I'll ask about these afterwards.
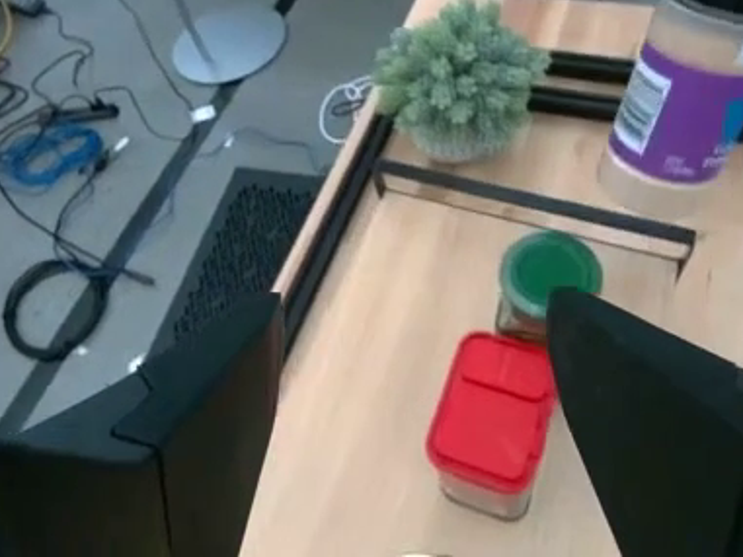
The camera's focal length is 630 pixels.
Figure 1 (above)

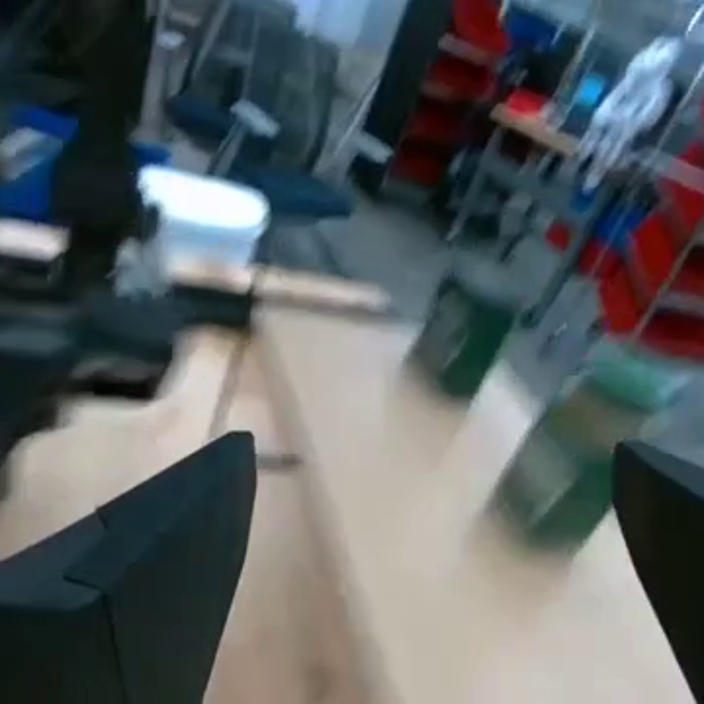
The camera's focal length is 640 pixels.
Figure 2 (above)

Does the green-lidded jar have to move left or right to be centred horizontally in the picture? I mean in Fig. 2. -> left
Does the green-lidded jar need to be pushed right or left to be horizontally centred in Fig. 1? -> left
